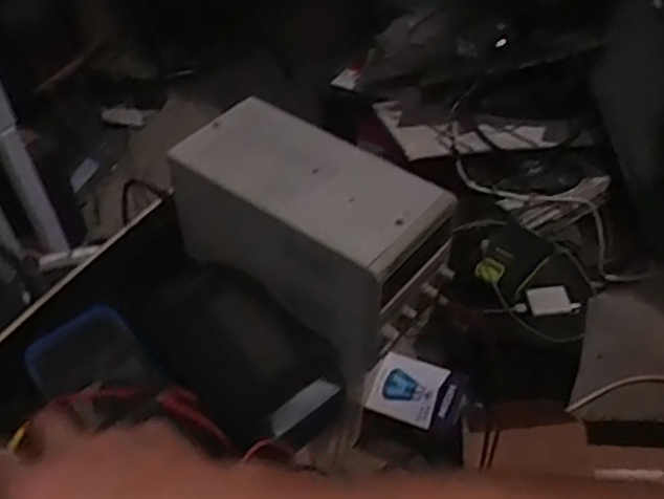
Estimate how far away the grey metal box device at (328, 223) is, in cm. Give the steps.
Endpoints: (175, 144), (397, 312)
Physical span: about 28.0 cm
Span in pixels = sqrt((397 - 175)^2 + (312 - 144)^2) = 278 px
Focal length: about 710 px
Depth = focal length * physical span / span in pixels = 710 * 28.0 / 278 = 71.5 cm
